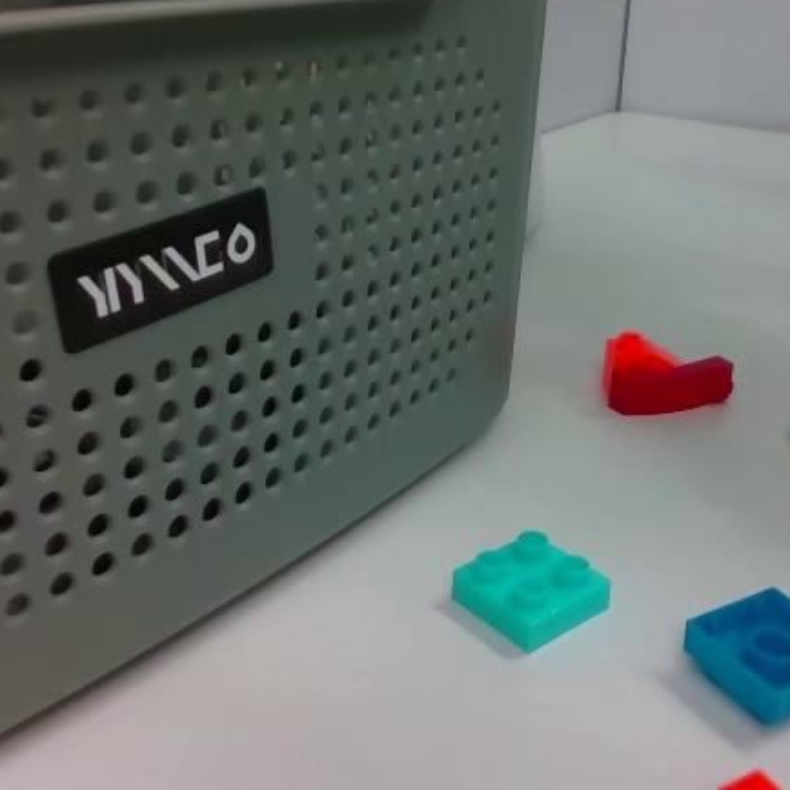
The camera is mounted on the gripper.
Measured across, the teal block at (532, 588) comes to 3.2 cm.
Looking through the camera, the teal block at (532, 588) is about 29.6 cm away.
